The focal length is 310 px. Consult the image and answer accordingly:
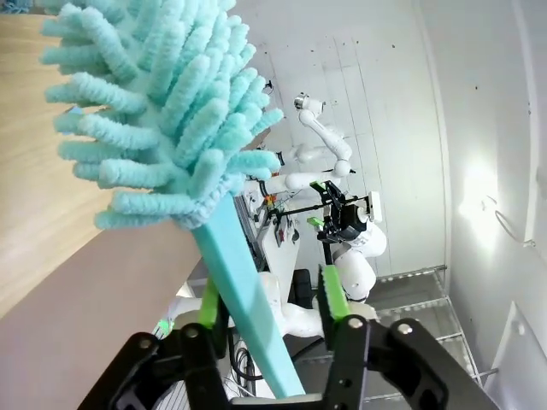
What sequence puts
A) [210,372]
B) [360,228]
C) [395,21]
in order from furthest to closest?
[395,21] > [360,228] > [210,372]

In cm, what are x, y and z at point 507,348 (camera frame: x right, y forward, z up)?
(242.1, 245.4, -140.4)

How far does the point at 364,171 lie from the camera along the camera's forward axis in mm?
3586

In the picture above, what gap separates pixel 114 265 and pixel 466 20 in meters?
3.510

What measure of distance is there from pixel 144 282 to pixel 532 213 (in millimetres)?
2843

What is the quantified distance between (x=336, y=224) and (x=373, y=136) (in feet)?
9.731

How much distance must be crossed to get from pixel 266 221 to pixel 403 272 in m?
2.612

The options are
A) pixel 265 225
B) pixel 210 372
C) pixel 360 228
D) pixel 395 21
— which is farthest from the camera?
pixel 395 21

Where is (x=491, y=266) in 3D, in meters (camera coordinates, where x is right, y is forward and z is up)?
(2.279, 2.766, -0.525)

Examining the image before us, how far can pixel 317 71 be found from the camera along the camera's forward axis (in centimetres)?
320.6

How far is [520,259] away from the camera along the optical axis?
7.397 feet

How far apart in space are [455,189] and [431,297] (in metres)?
1.435

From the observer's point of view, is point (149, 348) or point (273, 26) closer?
point (149, 348)

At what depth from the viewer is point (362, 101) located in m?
3.301

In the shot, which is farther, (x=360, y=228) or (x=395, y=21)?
(x=395, y=21)

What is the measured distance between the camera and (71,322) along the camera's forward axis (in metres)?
0.481

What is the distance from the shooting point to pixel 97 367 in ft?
1.685

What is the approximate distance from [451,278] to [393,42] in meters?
3.133

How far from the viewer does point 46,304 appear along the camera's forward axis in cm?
43.2

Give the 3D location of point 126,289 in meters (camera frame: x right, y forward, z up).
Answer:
(-0.365, 0.662, -0.173)

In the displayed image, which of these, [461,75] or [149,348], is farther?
[461,75]

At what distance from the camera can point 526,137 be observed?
6.406 ft

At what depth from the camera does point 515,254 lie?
2.332 m
